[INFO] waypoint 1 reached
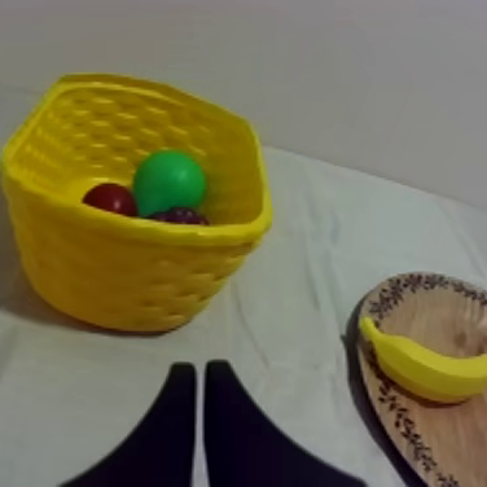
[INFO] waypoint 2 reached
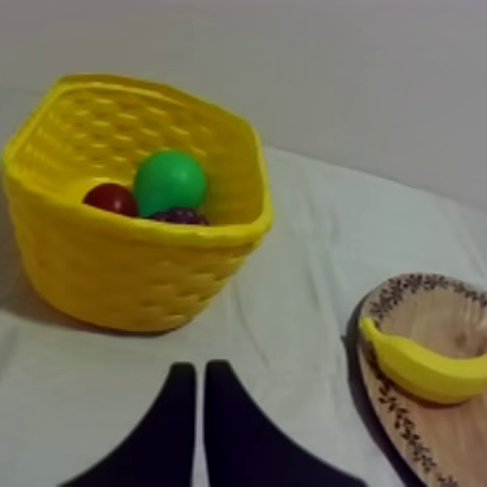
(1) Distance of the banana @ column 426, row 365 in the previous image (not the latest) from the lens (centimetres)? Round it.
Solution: It's roughly 35 cm from the lens.
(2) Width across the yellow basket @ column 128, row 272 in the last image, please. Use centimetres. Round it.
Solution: Just about 18 cm.
